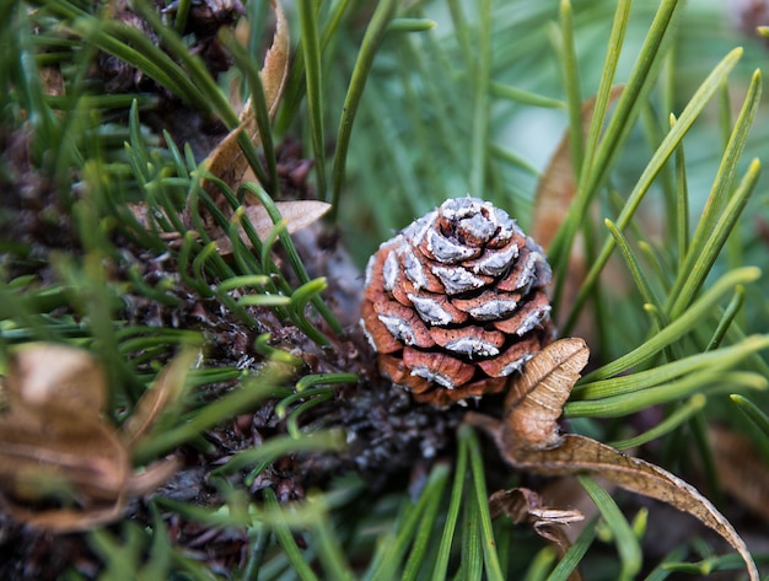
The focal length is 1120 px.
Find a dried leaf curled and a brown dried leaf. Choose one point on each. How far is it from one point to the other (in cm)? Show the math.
Dried leaf curled: at (543, 392), depth ≈ 20.6 cm
Brown dried leaf: at (265, 224), depth ≈ 21.4 cm
Offset across the image ≈ 6.1 cm
Depth offset = 21.4 − 20.6 = 0.8 cm
Distance = √(offset across the image² + depth offset²) = √(6.1² + 0.8²) = 6.2 cm
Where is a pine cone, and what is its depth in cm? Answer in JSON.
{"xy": [456, 302], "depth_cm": 20.6}
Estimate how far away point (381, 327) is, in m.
0.215
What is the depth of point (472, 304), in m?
0.206
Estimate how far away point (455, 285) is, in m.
0.204
